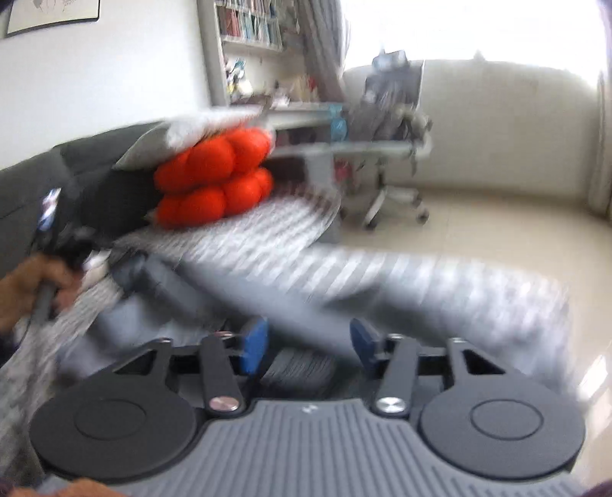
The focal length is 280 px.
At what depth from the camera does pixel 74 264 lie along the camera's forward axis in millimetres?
284

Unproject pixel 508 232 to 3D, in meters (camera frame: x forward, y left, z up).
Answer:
(1.305, -1.134, 0.124)

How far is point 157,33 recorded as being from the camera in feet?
3.304

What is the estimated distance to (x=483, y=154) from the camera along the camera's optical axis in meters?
1.784

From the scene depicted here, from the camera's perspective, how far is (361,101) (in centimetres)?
156.8

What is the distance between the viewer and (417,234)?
1.446 m

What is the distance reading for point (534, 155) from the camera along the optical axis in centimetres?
154.2

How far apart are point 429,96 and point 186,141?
1923 millimetres

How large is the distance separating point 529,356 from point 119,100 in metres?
1.547

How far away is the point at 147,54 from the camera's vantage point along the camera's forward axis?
100.8 cm

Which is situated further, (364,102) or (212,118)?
(364,102)

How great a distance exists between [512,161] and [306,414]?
2.373 metres

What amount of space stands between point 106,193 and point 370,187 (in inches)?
77.22

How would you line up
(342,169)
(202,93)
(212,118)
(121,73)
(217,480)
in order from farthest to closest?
1. (342,169)
2. (202,93)
3. (121,73)
4. (212,118)
5. (217,480)

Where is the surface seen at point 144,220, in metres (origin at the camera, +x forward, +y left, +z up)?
(0.873, 0.566, 0.118)

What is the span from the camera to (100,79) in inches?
33.18

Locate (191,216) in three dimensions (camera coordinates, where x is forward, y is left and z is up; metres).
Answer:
(0.728, 0.316, 0.103)

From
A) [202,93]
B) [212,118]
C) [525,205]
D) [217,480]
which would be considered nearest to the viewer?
[217,480]

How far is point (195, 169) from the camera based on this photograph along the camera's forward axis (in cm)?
70.7

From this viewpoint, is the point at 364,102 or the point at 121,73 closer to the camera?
the point at 121,73

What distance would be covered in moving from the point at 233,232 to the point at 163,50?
1.254 m

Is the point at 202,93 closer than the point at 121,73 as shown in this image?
No

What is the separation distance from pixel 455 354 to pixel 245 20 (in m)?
2.074
